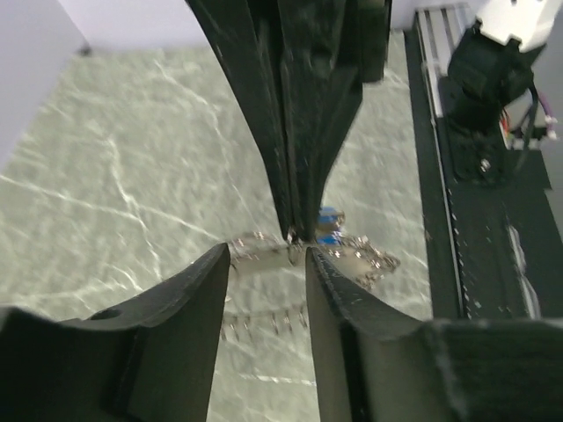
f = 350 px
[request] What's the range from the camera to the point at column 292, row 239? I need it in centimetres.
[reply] 15.3 cm
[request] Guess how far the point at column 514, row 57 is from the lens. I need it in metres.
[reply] 0.362 m
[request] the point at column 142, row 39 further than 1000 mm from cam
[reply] No
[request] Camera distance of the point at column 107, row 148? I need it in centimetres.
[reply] 59.7 cm
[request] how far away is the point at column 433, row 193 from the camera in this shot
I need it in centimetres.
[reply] 46.5 cm
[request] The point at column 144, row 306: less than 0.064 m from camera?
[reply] No
